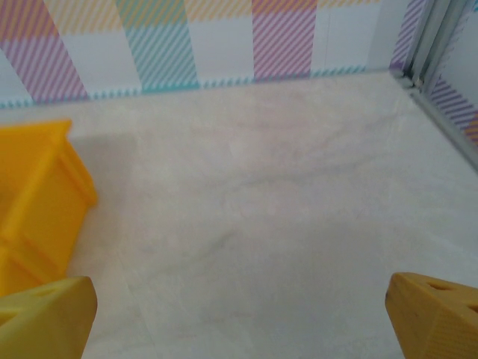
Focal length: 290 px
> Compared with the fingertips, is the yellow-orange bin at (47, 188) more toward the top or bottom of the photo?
top
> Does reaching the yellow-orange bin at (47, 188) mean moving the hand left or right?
left
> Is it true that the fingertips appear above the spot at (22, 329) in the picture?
yes
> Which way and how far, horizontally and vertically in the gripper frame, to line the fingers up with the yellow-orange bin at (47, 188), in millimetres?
141 millimetres left, 28 millimetres down
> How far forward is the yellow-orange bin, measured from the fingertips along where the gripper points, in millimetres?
122 millimetres
